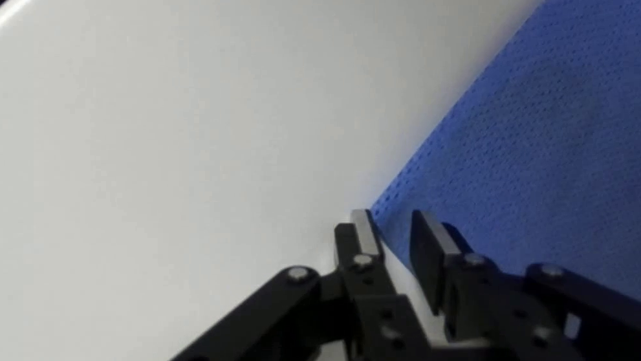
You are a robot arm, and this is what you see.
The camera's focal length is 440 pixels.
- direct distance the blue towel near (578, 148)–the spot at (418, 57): 78 millimetres
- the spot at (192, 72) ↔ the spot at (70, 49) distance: 33 millimetres
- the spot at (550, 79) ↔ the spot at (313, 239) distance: 112 millimetres
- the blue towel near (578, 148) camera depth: 185 millimetres
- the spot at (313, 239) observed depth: 162 millimetres
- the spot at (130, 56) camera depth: 127 millimetres
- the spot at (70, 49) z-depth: 120 millimetres
